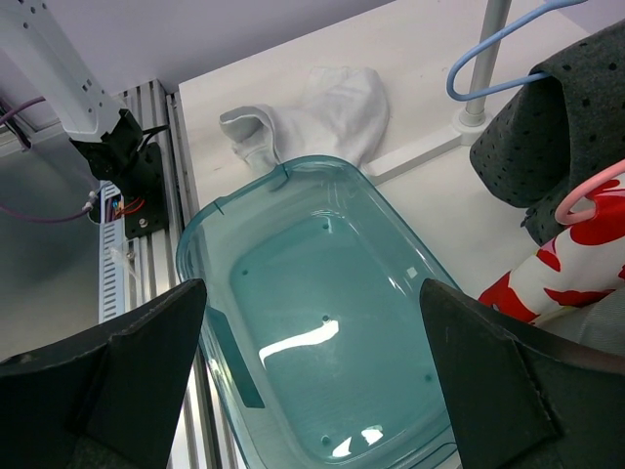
In camera coordinates, the spot at pixel (302, 211) has a depth of 53.8 cm.
The picture puts the spot at pixel (389, 180) at a depth of 55.7 cm.
Measured from the camera, the spot at pixel (340, 134) is 55.2 cm away.
Depth-wise, of the spot at pixel (434, 72) and the spot at pixel (518, 248), the nearer is the spot at pixel (518, 248).
The vector from the spot at pixel (430, 121) to the spot at pixel (518, 248) has a length of 24.6 cm.
Of the spot at pixel (290, 404) and the spot at pixel (430, 121), the one sitting further away is the spot at pixel (430, 121).
